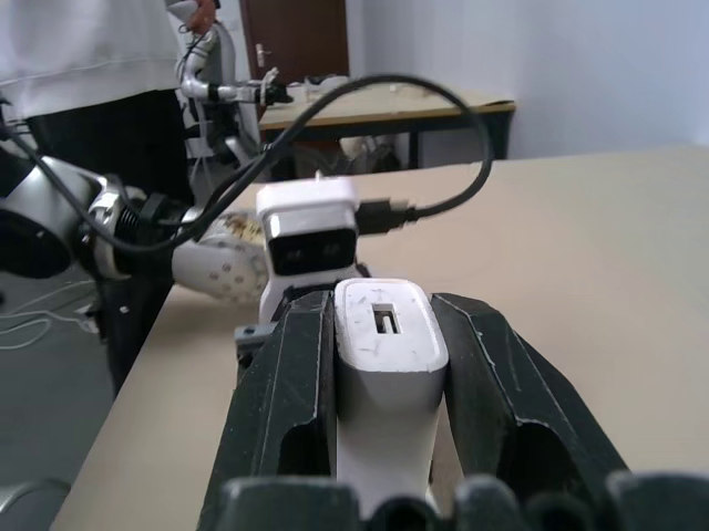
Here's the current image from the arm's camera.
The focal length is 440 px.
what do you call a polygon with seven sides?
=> a heptagon
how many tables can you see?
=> two
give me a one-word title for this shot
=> grip
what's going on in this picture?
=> a black robot gripper holds a white block-shaped item over a beige table, with another robot arm and a person standing in the background.
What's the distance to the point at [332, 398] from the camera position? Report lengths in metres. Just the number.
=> 0.073
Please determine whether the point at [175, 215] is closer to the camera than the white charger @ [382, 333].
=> no
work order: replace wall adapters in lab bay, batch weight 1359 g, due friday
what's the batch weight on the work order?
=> 1359 g
